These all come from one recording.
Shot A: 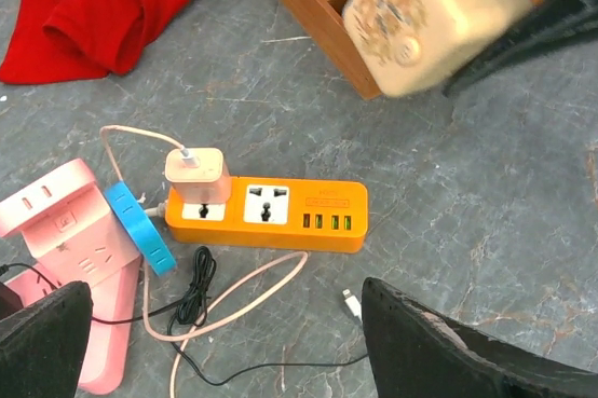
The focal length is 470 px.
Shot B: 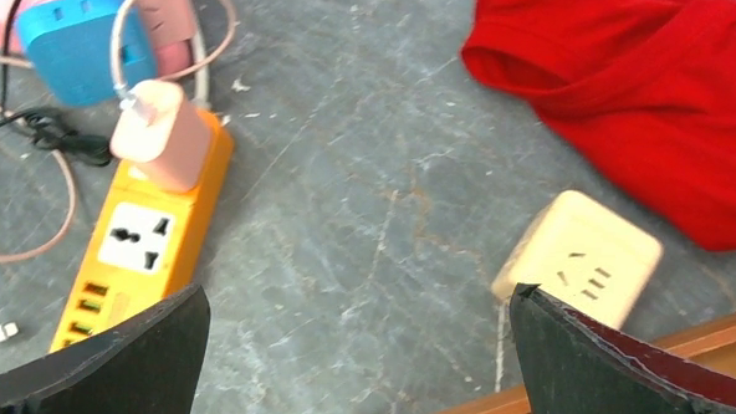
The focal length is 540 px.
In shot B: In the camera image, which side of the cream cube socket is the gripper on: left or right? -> left
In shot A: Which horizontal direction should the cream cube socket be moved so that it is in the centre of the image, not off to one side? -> right
